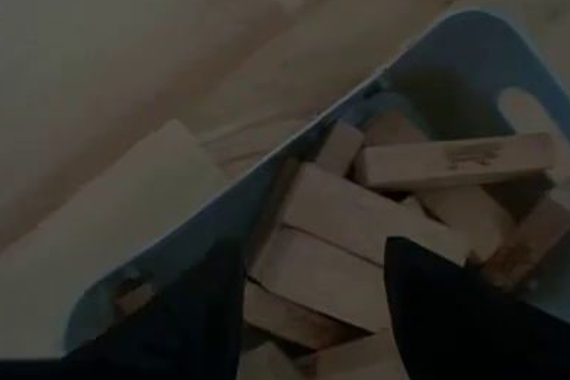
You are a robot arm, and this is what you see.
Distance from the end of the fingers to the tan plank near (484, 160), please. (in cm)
10.7 cm
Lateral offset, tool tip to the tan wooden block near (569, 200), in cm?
right 10.6 cm
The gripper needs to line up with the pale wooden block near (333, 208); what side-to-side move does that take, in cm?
right 1.2 cm
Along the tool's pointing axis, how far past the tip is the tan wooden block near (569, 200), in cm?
7.3 cm
